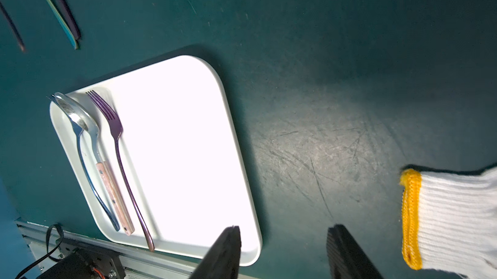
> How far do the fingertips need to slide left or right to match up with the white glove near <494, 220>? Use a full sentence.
The TCP must translate sideways to align with the white glove near <494, 220>, by 14.3cm right.
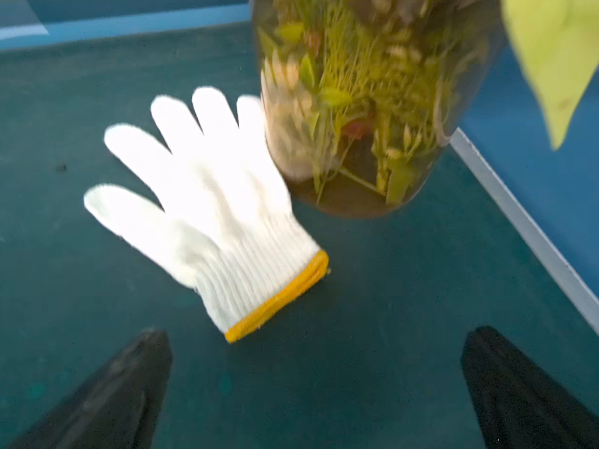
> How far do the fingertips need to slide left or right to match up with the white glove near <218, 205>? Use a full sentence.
The TCP must translate sideways to align with the white glove near <218, 205>, by 7.4cm left.
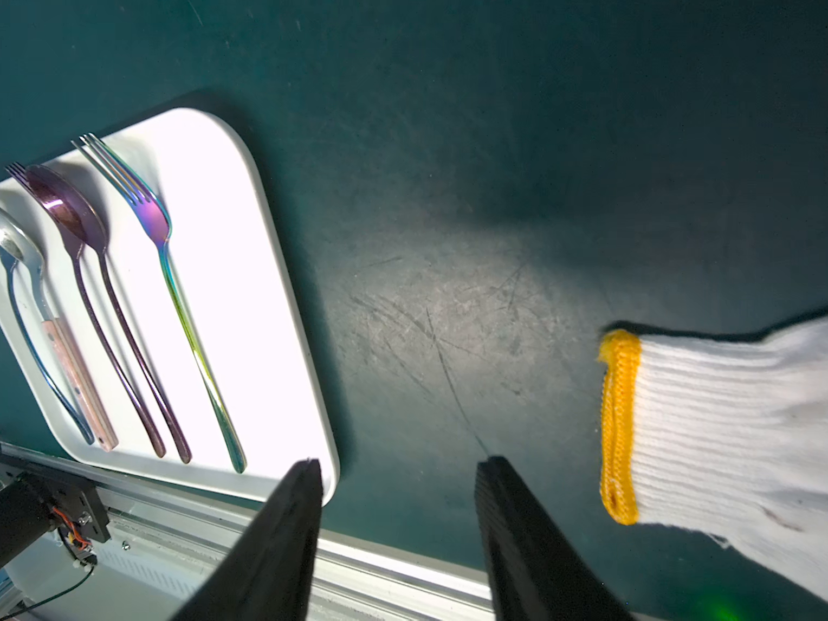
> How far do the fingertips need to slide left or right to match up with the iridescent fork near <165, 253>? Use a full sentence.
The TCP must translate sideways to align with the iridescent fork near <165, 253>, by 14.0cm left.
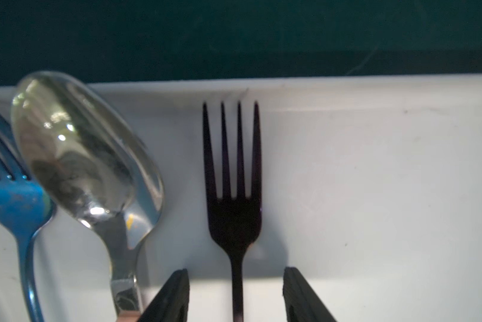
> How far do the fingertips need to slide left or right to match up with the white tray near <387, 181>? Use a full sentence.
The TCP must translate sideways to align with the white tray near <387, 181>, by 6.7cm right.
